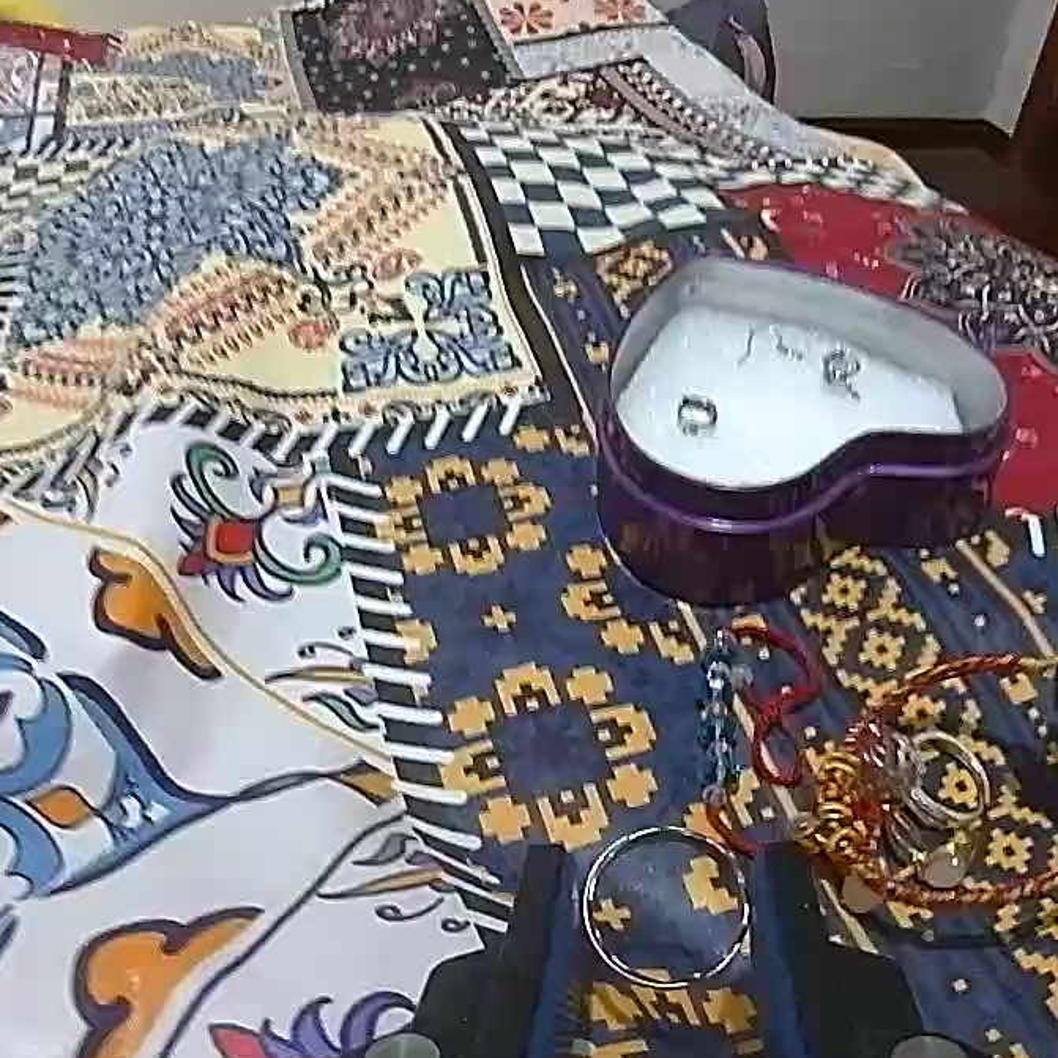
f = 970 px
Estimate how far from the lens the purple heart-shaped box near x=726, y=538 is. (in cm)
Approx. 19.9 cm
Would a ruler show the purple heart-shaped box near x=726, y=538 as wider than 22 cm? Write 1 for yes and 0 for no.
0
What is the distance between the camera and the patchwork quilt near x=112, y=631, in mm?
Approx. 163 mm
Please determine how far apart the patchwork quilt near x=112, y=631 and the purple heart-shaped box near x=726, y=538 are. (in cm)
Approx. 12.5 cm
